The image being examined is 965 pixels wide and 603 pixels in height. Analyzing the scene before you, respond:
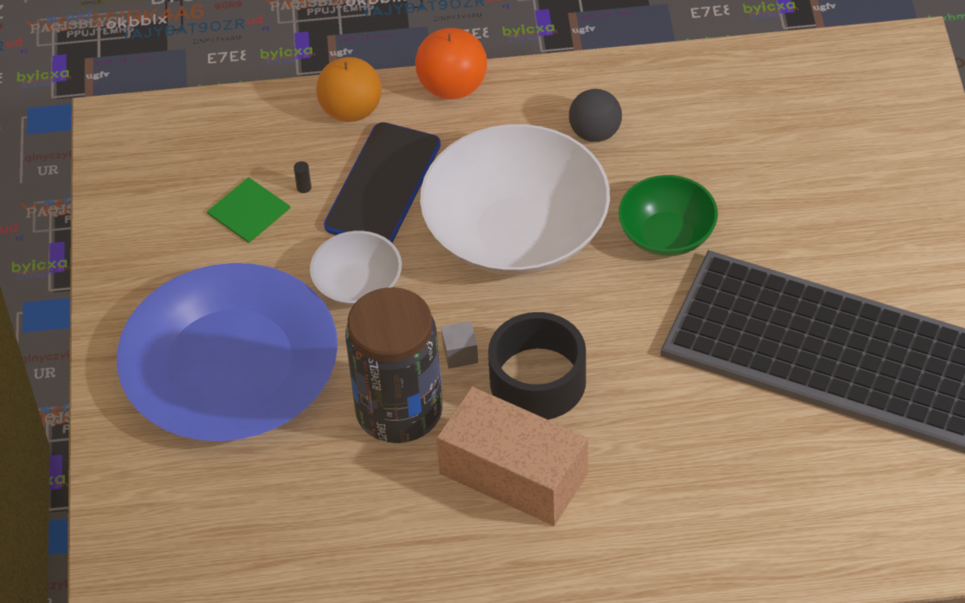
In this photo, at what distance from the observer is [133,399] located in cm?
231.4

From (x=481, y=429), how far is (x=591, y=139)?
0.40 meters

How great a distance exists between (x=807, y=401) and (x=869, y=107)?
0.38m

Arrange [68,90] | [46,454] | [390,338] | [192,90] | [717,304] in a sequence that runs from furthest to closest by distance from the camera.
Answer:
[68,90] → [46,454] → [192,90] → [717,304] → [390,338]

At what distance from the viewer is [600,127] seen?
8.128ft

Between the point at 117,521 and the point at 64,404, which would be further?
the point at 64,404

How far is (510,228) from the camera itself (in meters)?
2.44

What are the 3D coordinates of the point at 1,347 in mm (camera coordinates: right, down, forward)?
(-542, 51, 2798)

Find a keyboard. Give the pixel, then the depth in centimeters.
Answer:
[824, 348], 232.6 centimeters

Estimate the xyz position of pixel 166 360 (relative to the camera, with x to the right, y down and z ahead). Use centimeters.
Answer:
(-30.1, 5.6, 236.0)

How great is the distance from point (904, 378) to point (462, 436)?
0.42 meters

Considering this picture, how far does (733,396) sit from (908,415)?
0.533 feet

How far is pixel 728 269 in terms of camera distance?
2.39 metres

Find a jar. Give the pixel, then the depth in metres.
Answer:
(394, 365), 2.199 metres

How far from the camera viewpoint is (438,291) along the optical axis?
7.890 feet

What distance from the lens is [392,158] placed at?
2.50m

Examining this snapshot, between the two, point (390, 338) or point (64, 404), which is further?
point (64, 404)

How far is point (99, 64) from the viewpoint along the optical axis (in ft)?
11.42

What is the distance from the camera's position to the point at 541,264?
7.722 ft
